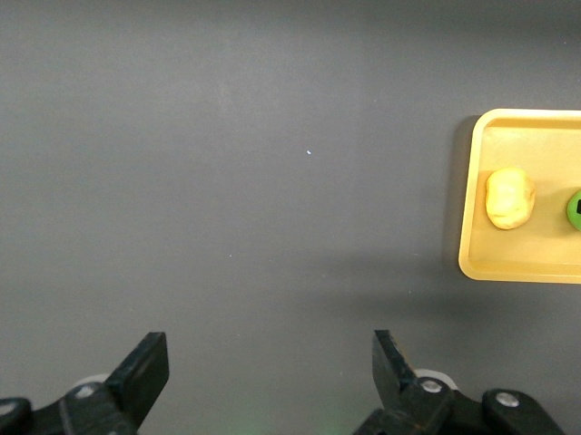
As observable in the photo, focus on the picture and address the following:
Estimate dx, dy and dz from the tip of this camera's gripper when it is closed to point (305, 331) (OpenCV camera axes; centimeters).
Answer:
(3.2, 13.1, 45.2)

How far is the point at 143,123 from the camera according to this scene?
0.56 meters

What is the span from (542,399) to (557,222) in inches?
12.68

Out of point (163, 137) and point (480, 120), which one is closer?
point (480, 120)

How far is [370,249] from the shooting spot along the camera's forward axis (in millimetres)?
585

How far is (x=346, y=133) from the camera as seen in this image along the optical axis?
0.55m

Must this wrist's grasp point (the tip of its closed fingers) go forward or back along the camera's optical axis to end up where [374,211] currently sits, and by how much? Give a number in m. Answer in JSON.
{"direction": "forward", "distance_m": 0.410}

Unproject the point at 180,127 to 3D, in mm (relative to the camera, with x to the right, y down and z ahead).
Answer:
(-181, -151, 562)

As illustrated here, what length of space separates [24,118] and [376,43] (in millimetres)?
575

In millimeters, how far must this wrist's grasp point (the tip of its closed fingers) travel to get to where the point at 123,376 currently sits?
68

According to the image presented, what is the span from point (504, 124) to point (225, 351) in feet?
1.94

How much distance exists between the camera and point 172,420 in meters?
0.66

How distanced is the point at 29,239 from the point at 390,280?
627mm

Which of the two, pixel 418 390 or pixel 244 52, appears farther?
pixel 244 52

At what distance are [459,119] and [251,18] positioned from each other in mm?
354

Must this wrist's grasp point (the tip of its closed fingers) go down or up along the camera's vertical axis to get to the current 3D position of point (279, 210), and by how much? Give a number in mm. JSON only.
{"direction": "up", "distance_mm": 80}

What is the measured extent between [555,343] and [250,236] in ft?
1.83

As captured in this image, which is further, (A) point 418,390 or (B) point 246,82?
(B) point 246,82

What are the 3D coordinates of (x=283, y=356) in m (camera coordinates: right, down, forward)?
(-0.017, 0.242, 0.627)

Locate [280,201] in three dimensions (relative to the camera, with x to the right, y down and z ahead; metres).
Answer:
(-0.022, -0.032, 0.577)

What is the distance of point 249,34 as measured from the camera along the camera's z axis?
533 millimetres

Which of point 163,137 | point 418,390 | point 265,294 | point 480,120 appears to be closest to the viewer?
point 418,390

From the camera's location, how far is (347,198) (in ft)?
1.88

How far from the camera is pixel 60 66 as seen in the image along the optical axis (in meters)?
0.55

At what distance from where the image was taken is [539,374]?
2.012 ft

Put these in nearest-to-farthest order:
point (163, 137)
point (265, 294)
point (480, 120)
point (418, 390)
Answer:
point (418, 390) < point (480, 120) < point (163, 137) < point (265, 294)

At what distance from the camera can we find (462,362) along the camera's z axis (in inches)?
24.22
